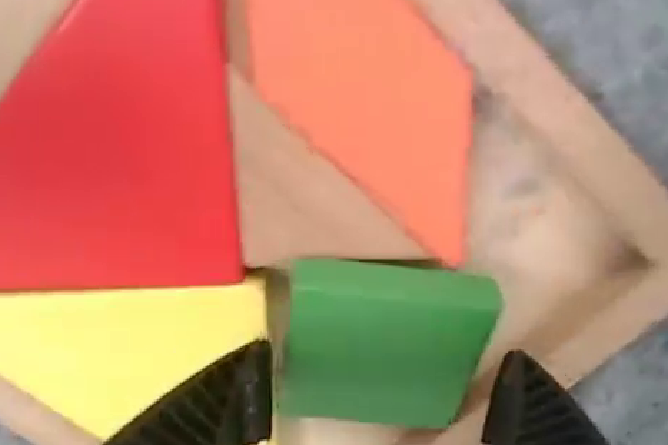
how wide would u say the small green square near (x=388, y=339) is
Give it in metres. 0.037 metres
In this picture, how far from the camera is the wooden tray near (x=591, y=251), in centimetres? 12.8 centimetres
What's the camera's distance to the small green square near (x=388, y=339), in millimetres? 122 millimetres
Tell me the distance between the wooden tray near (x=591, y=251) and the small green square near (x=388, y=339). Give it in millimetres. 44 millimetres
